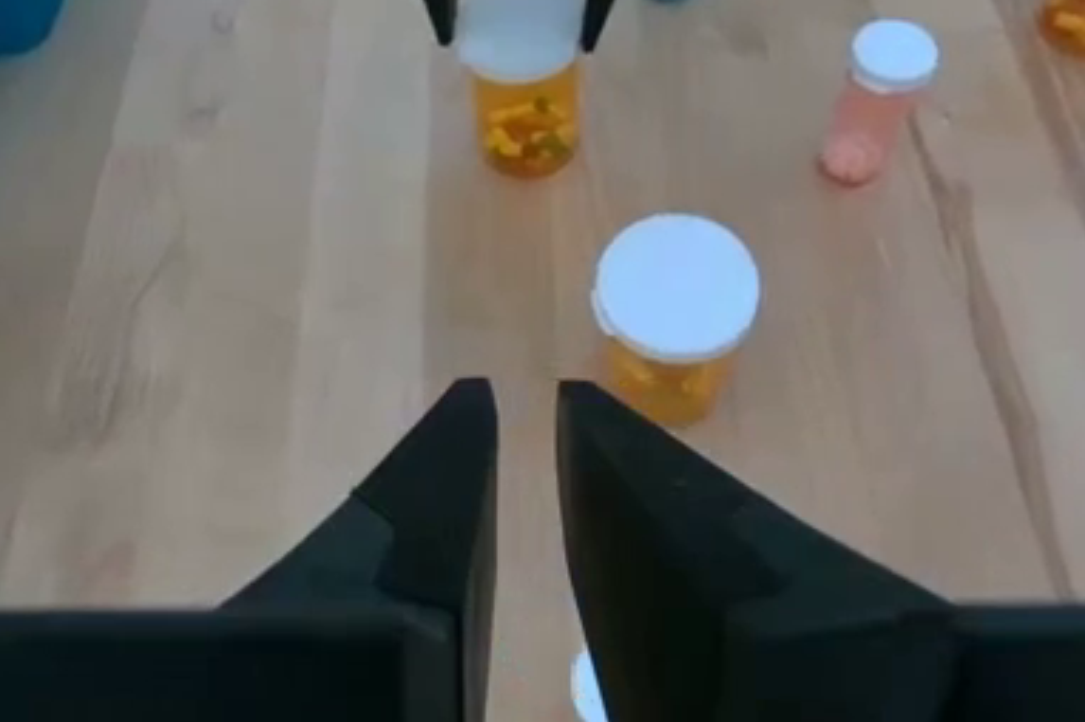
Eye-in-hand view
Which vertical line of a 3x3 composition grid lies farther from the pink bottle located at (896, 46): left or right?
left
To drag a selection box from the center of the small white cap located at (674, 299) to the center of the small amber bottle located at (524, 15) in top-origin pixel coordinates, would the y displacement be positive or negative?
negative
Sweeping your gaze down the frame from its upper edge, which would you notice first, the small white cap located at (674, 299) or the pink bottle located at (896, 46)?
the pink bottle
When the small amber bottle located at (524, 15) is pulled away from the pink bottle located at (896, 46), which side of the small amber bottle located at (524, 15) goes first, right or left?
left
